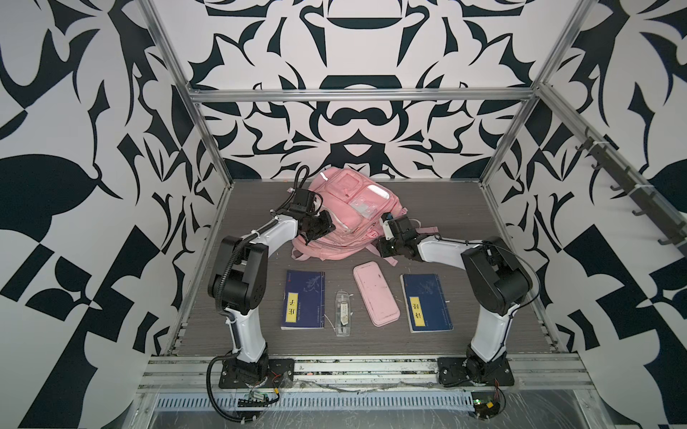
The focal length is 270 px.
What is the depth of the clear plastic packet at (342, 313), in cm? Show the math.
Opposite edges: (342, 289), (342, 337)
True size: about 14.3 cm
Size in pixels = 337 - 289 = 48 px
Depth = focal length * true size / size in pixels = 270 * 14.3 / 48 = 80.4 cm
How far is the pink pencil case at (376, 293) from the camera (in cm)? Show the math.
Opposite edges: (363, 299), (388, 287)
True size: about 9.2 cm
Size in pixels = sqrt((388 - 363)^2 + (299 - 287)^2) = 28 px
Depth = focal length * true size / size in pixels = 270 * 9.2 / 28 = 88.7 cm
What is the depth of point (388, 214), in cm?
92.5
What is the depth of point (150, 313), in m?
0.792
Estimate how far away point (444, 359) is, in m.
0.776
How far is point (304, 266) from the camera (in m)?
0.972
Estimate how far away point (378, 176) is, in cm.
126.2
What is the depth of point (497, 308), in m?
0.515
